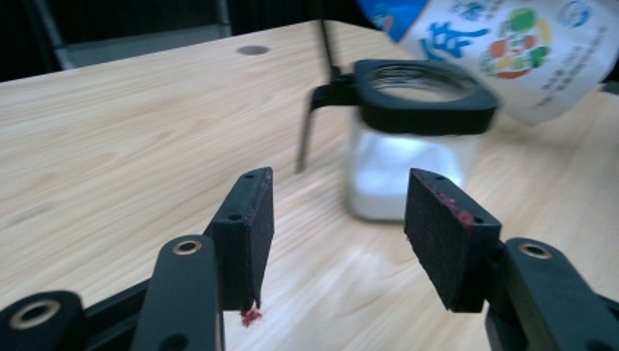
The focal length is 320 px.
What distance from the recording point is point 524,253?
68 millimetres

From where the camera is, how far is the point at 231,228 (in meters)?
0.073

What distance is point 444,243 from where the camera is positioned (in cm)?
8.3

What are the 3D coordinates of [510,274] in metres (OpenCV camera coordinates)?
(0.042, 0.021, 0.066)

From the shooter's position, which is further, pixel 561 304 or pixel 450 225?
pixel 450 225

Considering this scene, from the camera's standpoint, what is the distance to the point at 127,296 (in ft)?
0.210

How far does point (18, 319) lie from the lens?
0.051m

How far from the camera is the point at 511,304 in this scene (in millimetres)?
66

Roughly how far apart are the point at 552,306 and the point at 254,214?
0.204 feet

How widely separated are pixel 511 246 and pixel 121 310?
3.29 inches

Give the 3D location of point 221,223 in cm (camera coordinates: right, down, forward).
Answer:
(-2.0, 1.1, 7.2)

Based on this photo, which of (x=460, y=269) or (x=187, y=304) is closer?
(x=187, y=304)

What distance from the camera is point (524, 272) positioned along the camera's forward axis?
0.062 meters

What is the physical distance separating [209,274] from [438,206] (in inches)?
2.39

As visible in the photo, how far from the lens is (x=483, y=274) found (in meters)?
0.076
